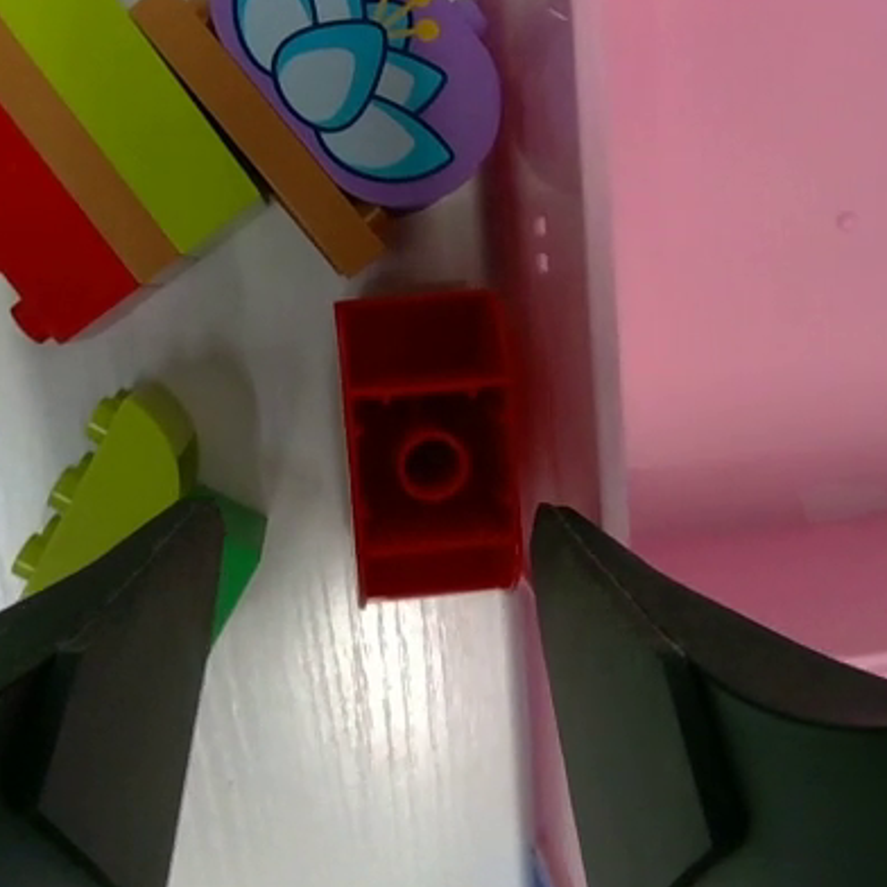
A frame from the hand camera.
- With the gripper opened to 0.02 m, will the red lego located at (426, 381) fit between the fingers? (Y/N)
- N
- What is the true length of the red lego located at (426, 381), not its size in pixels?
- I make the red lego located at (426, 381) about 0.058 m.
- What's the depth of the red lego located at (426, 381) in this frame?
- About 0.165 m.
